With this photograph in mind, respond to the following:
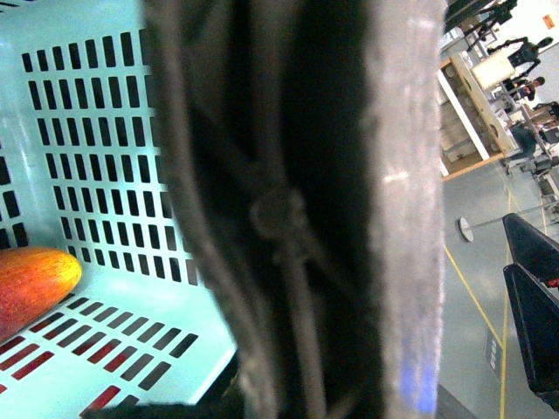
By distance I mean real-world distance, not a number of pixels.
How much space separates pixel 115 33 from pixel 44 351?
9.05 inches

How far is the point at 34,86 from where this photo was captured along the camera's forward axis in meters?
0.273

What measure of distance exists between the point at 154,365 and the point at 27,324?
0.113 metres

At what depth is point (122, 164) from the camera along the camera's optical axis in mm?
272

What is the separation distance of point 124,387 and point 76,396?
0.028 m

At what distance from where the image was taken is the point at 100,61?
25.1cm

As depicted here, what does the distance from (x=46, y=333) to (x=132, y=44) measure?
0.222 meters

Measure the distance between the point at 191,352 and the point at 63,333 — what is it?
0.104m

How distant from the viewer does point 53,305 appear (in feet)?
0.905

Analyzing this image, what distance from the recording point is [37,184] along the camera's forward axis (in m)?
0.297

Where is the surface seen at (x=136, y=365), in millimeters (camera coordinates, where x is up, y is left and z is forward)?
(-103, 97, 236)

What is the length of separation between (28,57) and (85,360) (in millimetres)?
232

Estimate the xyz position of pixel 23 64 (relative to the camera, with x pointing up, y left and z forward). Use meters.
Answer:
(0.117, 0.199, 0.268)

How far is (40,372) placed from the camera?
0.755ft

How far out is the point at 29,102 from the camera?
277 mm

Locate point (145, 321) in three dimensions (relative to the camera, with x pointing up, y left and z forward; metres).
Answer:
(-0.084, 0.105, 0.272)

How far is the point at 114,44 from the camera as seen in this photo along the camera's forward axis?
0.244m

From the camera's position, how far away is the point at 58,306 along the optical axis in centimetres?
29.0
